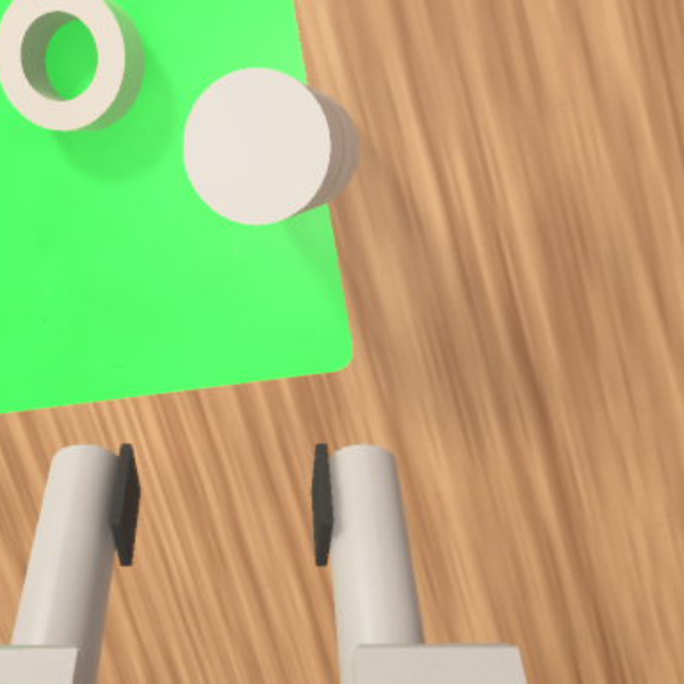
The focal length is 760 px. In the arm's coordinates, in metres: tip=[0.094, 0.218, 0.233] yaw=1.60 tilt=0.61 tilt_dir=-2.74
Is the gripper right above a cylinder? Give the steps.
Cylinder: at (268, 146)
Spot straight below the gripper: (345, 304)
Error right in the picture ≈ -0.015 m
Error up in the picture ≈ 0.058 m
Picture right, in the arm's axes = (cos(yaw), sin(yaw)) = (cos(1.60), sin(1.60)) = (-0.029, 1.000)
Picture up, in the arm's axes = (-sin(yaw), cos(yaw)) = (-1.000, -0.029)
Move = error right × picture right + error up × picture up = -0.015 × (-0.029, 1.000) + 0.058 × (-1.000, -0.029) = (-0.058, -0.017) m
New position = tip + move = (0.094, 0.218) + (-0.058, -0.017) = (0.036, 0.201) m
Length of the move = √((-0.058)² + (-0.017)²) = 0.060 m
Lined up (within 0.02 m)? 0.060 ≥ 0.02, so no
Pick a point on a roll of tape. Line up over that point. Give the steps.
Roll of tape: at (31, 73)
Spot straight below the gripper: (345, 304)
Error right in the picture ≈ -0.124 m
Error up in the picture ≈ 0.087 m
Picture right, in the arm's axes = (cos(yaw), sin(yaw)) = (cos(1.60), sin(1.60)) = (-0.029, 1.000)
Picture up, in the arm's axes = (-sin(yaw), cos(yaw)) = (-1.000, -0.029)
Move = error right × picture right + error up × picture up = -0.124 × (-0.029, 1.000) + 0.087 × (-1.000, -0.029) = (-0.083, -0.127) m
New position = tip + move = (0.094, 0.218) + (-0.083, -0.127) = (0.011, 0.091) m
Length of the move = √((-0.083)² + (-0.127)²) = 0.152 m
Lined up before moving (within 0.02 m)? 0.152 ≥ 0.02, so no
